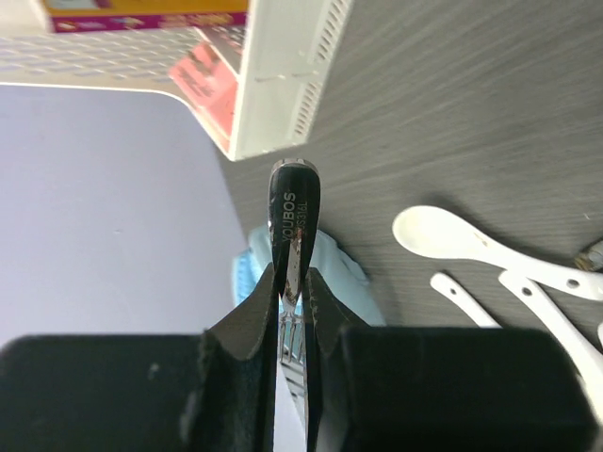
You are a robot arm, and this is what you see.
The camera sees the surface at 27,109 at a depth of 471 mm.
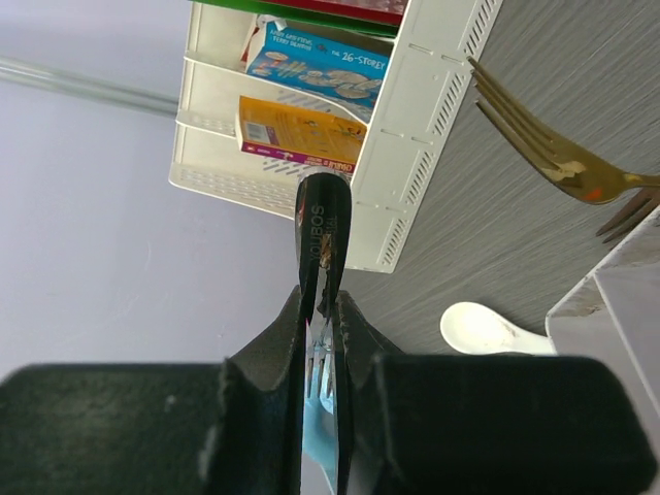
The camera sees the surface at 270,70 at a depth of 435 mm.
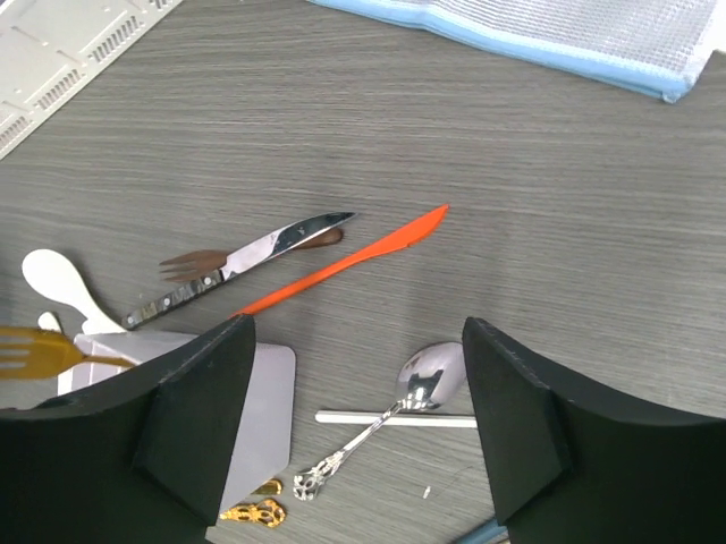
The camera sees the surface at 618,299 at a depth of 255 mm.
